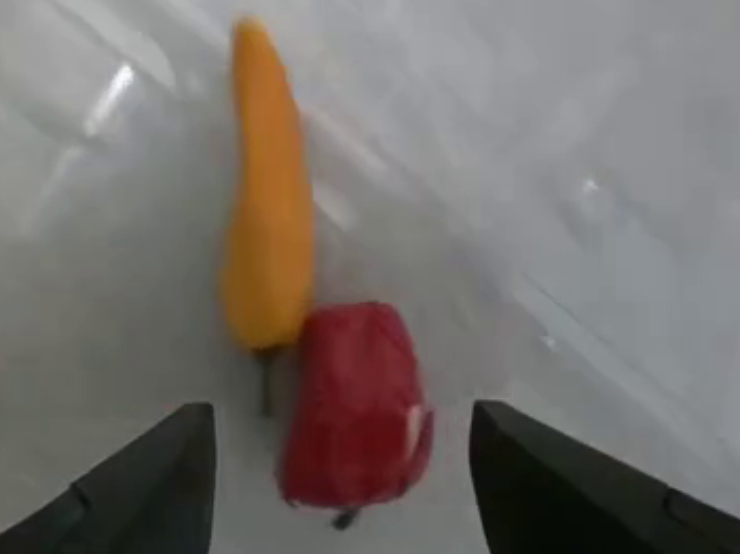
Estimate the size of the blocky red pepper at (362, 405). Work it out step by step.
Actual span ≈ 3.6 cm
Endpoints: (350, 511), (374, 303)
Apparent span = √((374 - 350)² + (511 - 303)²) = 209 px
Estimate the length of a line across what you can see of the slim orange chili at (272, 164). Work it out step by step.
Actual span ≈ 5.4 cm
Endpoints: (262, 368), (278, 54)
Apparent span = √((278 - 262)² + (368 - 54)²) = 314 px
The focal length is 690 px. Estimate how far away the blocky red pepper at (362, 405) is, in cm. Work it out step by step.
Depth = focal length · actual span / apparent span = 690 · 3.6 / 209 = 11.9 cm
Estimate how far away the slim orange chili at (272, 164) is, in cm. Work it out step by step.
Depth = focal length · actual span / apparent span = 690 · 5.4 / 314 = 11.9 cm
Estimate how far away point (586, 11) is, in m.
0.12
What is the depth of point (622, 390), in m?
0.14
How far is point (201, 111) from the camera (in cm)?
12.1
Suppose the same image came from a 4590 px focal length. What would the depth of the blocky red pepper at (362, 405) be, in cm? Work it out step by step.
Depth = focal length · actual span / apparent span = 4590 · 3.6 / 209 = 79.1 cm
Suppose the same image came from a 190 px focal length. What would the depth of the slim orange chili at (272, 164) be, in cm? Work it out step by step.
Depth = focal length · actual span / apparent span = 190 · 5.4 / 314 = 3.3 cm
